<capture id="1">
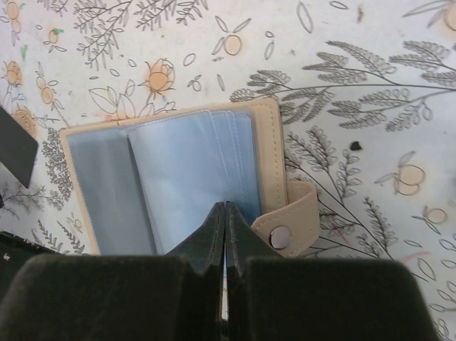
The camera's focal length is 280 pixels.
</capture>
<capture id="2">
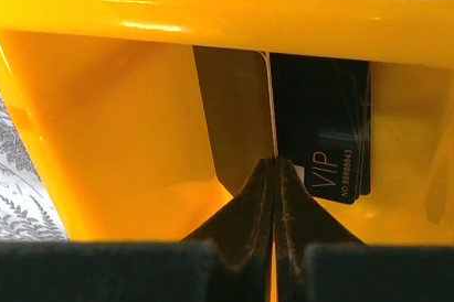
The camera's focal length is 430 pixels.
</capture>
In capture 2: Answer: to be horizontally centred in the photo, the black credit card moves left.
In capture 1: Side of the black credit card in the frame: left.
